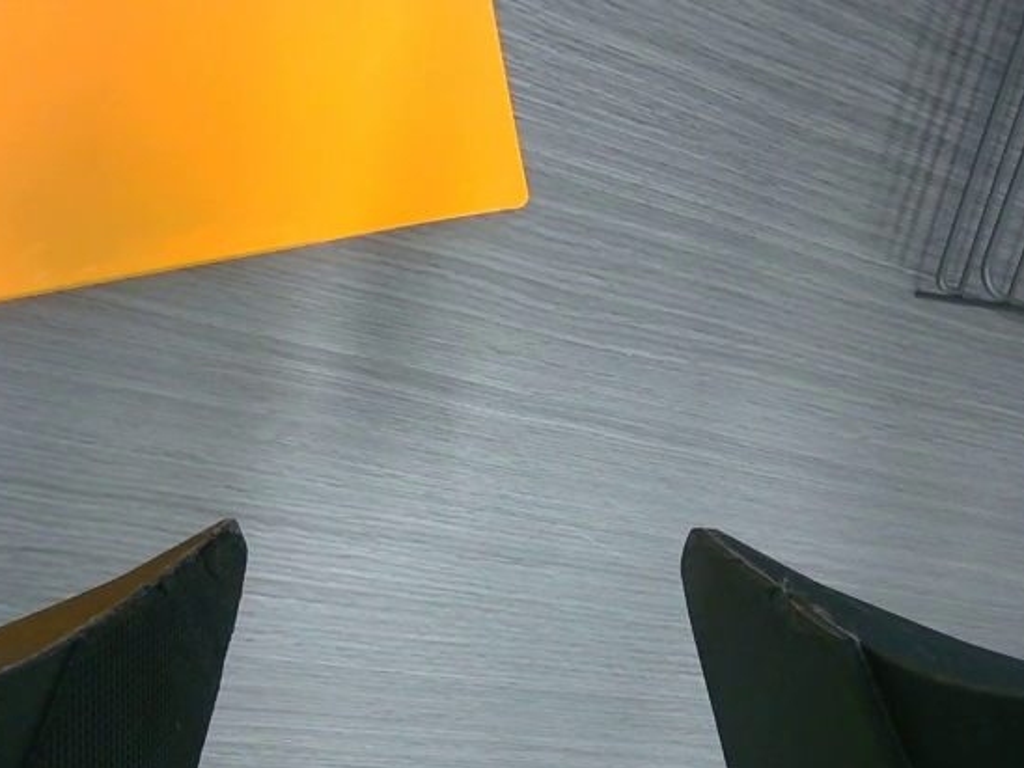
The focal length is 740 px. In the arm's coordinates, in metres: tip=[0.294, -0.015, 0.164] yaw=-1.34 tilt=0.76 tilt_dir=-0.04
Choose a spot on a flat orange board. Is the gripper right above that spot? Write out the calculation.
Flat orange board: at (187, 131)
Spot straight below the gripper: (379, 442)
Gap right in the image ≈ -0.066 m
Gap up in the image ≈ 0.113 m
Image right, in the arm's axes = (cos(yaw), sin(yaw)) = (cos(-1.34), sin(-1.34)) = (0.229, -0.973)
Image up, in the arm's axes = (-sin(yaw), cos(yaw)) = (0.973, 0.229)
Move = gap right * image right + gap up * image up = -0.066 * (0.229, -0.973) + 0.113 * (0.973, 0.229) = (0.095, 0.090) m
Target = tip + move = (0.294, -0.015) + (0.095, 0.090) = (0.389, 0.075) m
Length of the move = sqrt(0.095^2 + 0.090^2) = 0.131 m
Lined up (within 0.02 m)? 0.131 >= 0.02, so no
